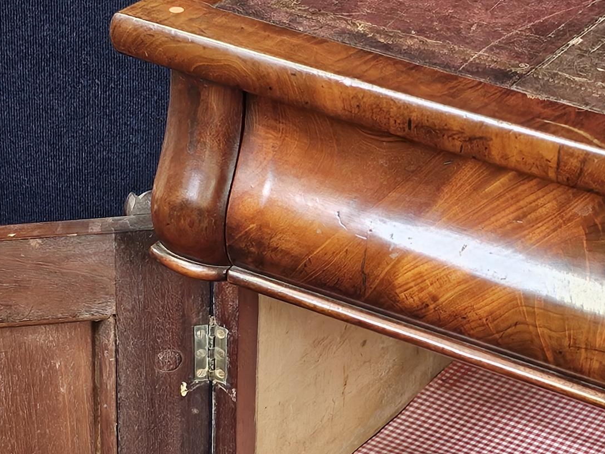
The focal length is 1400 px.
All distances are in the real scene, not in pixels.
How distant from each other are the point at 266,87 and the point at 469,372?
0.72 metres

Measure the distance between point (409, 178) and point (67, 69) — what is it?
1077 millimetres

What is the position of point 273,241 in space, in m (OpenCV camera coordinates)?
(-0.02, 0.01, 1.06)

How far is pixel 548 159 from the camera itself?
88cm

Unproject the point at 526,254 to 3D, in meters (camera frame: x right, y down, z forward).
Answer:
(0.15, 0.02, 0.95)

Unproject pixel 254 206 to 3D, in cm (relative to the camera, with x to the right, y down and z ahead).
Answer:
(-4, -2, 106)

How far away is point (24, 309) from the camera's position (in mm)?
1164

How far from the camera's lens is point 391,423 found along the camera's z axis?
1.53m

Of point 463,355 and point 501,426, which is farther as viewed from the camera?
point 501,426

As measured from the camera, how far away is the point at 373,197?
101 centimetres

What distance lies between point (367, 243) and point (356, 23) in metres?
0.16

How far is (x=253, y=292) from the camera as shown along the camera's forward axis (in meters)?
1.17

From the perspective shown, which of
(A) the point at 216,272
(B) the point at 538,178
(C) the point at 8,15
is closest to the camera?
(B) the point at 538,178

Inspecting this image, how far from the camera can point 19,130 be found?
2033 millimetres

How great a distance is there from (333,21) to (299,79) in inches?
3.0

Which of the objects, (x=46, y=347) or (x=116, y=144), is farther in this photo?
(x=116, y=144)

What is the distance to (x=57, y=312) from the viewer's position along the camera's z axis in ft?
3.84

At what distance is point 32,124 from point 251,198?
103 centimetres

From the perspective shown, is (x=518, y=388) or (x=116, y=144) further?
(x=116, y=144)

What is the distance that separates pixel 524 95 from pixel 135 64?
110 cm

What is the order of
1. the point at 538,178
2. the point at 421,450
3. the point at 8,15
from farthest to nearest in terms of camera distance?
the point at 8,15 > the point at 421,450 > the point at 538,178

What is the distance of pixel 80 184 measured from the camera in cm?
203

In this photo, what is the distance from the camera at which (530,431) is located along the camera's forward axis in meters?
1.52
